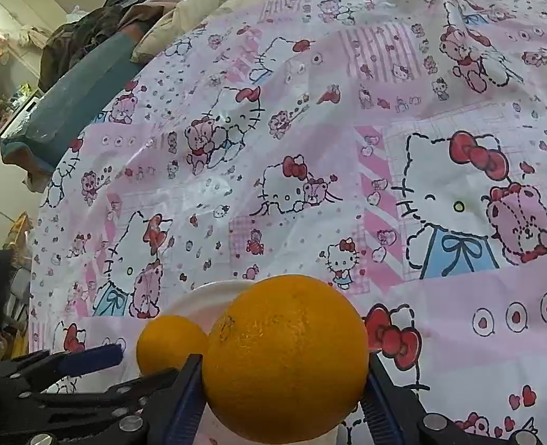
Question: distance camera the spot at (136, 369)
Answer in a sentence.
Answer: The camera sees the spot at (136, 369) at a depth of 9.5 inches.

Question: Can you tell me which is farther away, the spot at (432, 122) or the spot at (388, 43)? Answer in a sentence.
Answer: Of the spot at (432, 122) and the spot at (388, 43), the one farther from the camera is the spot at (388, 43).

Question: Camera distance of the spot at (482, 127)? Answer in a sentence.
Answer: From the lens, the spot at (482, 127) is about 8.8 inches away.

